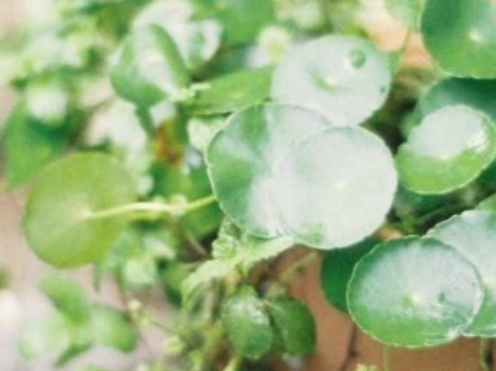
- how wide would u say the green leaf with water droplet at column 415, row 293 is
Measure in inches.
- about 1.9 in
- What's the z-distance of the terracotta pot at column 458, row 361 from the camera in inches?
- about 18.9 in
- Let me check the distance from the plant stem at column 152, row 208 to the terracotta pot at column 458, row 361. Measure in inches.
- about 5.5 in
